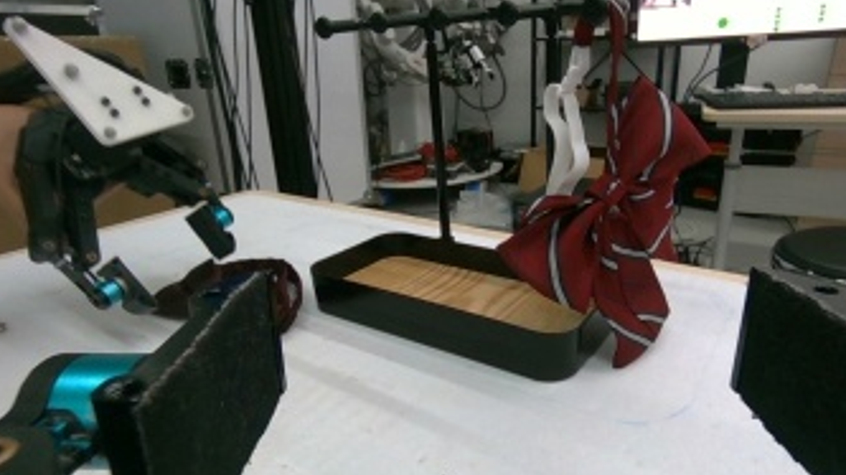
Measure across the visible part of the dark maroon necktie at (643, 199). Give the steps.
Actual span ~ 11.8 cm
Endpoints: (568, 304), (695, 129)
Apparent span = sqrt((695 - 568)**2 + (304 - 129)**2) = 216 px
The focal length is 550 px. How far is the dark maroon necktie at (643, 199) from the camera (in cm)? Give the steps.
Depth = focal length * actual span / apparent span = 550 * 11.8 / 216 = 30.0 cm
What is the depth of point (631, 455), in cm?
24.3
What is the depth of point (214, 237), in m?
0.396
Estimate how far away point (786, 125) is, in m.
1.222
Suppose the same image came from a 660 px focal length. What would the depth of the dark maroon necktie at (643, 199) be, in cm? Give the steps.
Depth = focal length * actual span / apparent span = 660 * 11.8 / 216 = 36.1 cm
